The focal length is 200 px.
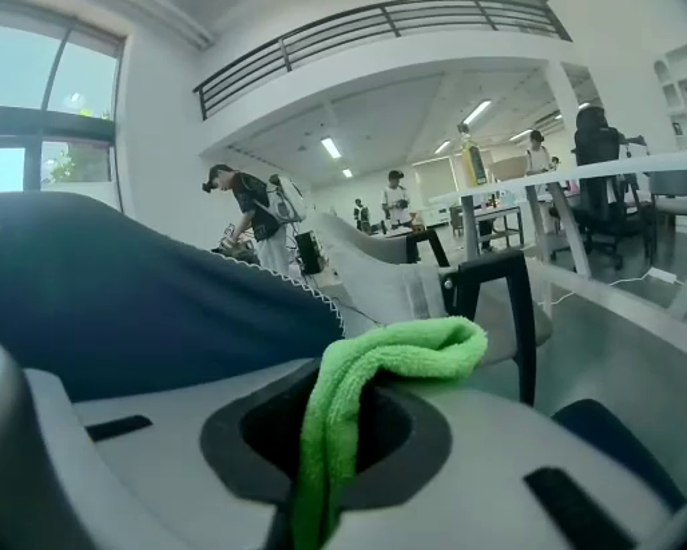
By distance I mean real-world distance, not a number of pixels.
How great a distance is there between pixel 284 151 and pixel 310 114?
1.30 meters

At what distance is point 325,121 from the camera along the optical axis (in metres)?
2.80

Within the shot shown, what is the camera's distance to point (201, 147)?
6.982ft

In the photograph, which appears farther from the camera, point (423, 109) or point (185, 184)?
point (423, 109)

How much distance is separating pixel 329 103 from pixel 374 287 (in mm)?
2942

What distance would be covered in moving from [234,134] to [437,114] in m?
3.68

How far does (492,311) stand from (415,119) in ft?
14.28

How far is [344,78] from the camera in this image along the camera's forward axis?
65.51 inches

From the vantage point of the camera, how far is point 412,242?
693 millimetres

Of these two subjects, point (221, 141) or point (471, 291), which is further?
point (221, 141)

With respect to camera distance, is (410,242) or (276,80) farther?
(276,80)

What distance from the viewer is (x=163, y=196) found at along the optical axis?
1.68 meters

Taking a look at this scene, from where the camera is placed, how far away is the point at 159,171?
5.264 feet

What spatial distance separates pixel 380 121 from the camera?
3152mm

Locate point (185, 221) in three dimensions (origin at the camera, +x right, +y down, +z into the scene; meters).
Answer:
(-1.898, -0.626, 1.966)

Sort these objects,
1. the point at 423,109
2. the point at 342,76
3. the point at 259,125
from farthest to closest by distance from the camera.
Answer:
the point at 423,109 → the point at 259,125 → the point at 342,76

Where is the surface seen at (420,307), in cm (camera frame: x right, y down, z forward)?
(11.4, 4.8, 29.2)

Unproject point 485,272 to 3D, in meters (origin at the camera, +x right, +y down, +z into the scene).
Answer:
(0.209, -0.002, 0.265)

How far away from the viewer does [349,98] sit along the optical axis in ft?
7.53

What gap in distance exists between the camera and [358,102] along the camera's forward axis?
2.44m

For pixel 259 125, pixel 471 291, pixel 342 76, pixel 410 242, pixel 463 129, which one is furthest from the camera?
pixel 259 125

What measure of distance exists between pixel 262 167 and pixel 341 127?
6.150 ft

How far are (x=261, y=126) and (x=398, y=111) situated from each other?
2399mm
